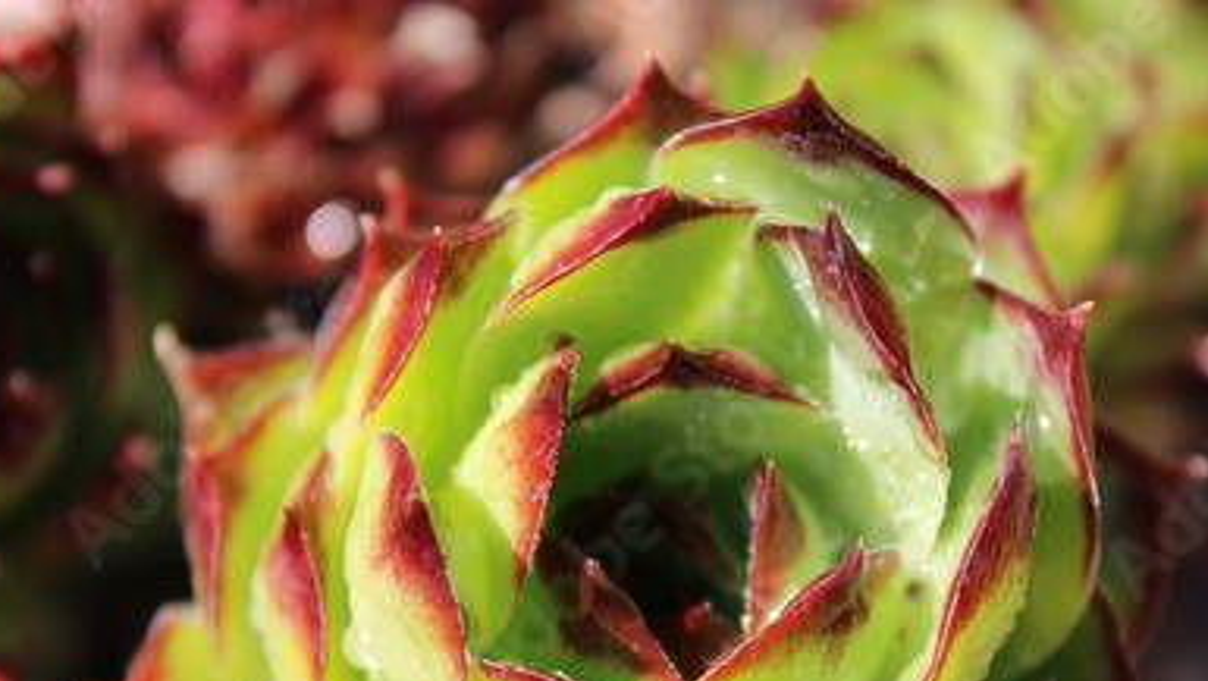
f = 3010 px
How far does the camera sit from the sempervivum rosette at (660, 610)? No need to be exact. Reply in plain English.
Looks like 0.15 metres.
